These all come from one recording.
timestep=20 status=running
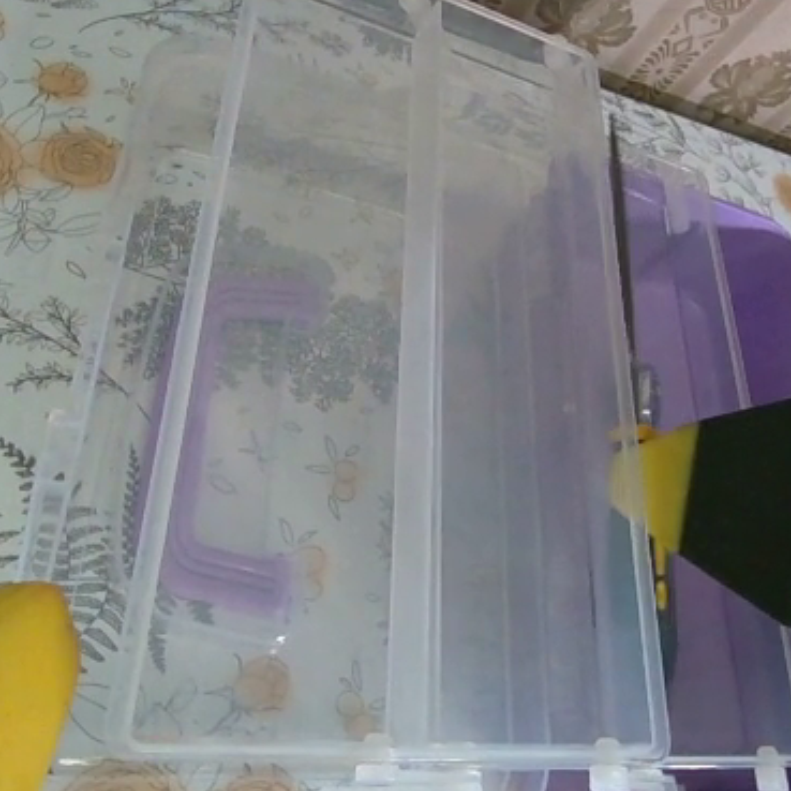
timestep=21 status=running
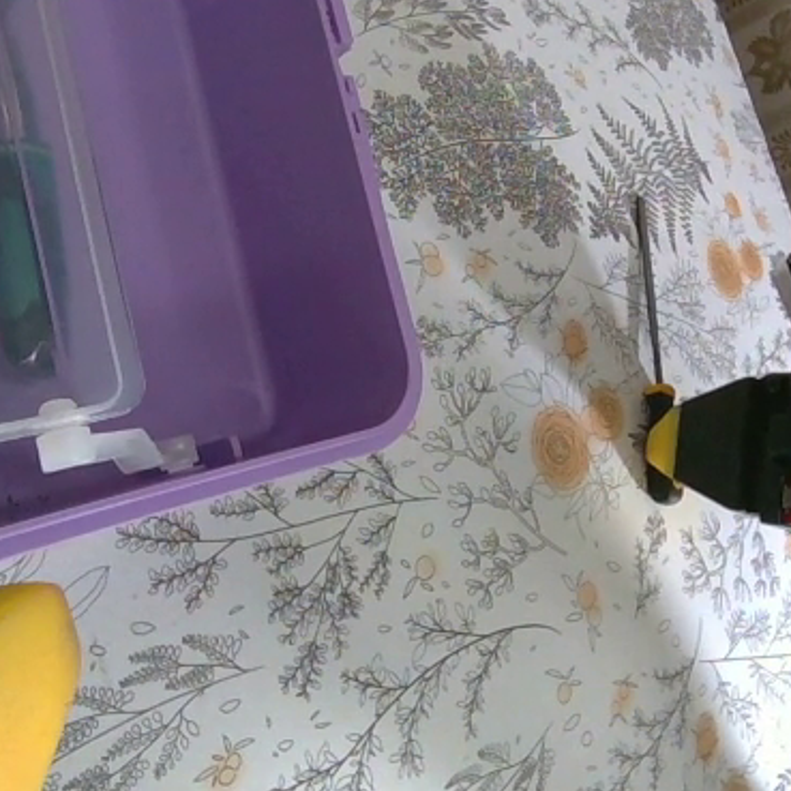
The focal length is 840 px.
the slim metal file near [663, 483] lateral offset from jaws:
Right by 91 millimetres.
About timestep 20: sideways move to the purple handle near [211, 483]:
Left by 97 millimetres.
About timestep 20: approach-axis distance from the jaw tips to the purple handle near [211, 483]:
173 millimetres.
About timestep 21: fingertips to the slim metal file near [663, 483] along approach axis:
268 millimetres.
